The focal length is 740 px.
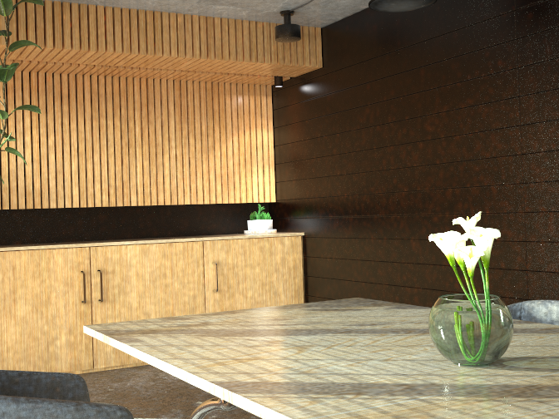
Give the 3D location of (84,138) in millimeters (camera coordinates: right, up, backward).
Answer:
(-2090, 762, -7815)

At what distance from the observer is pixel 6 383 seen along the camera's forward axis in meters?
2.99

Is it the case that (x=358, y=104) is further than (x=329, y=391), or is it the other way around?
(x=358, y=104)

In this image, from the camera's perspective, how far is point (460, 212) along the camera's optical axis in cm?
625

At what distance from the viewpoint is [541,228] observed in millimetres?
5531

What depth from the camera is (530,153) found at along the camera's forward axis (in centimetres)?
563

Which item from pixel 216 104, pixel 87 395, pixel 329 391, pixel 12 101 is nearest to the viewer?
pixel 329 391

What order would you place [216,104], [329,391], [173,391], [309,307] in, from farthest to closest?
[216,104], [173,391], [309,307], [329,391]

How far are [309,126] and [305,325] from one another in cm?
480

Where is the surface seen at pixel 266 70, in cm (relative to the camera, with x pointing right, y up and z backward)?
(-14, 152, -800)

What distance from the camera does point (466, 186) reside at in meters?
6.18

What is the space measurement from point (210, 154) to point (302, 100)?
123 centimetres

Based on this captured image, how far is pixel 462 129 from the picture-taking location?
6200 mm

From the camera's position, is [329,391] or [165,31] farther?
[165,31]

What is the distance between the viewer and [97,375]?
7073 millimetres

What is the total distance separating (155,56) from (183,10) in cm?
52

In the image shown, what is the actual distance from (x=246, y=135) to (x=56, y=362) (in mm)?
3410

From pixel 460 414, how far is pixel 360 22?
19.3 ft

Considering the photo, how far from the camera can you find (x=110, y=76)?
794 cm

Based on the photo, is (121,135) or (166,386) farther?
(121,135)

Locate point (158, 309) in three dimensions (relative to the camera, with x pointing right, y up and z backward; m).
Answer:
(-1.24, -1.03, -7.55)

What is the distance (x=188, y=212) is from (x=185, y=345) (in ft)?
17.8

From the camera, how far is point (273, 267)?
324 inches
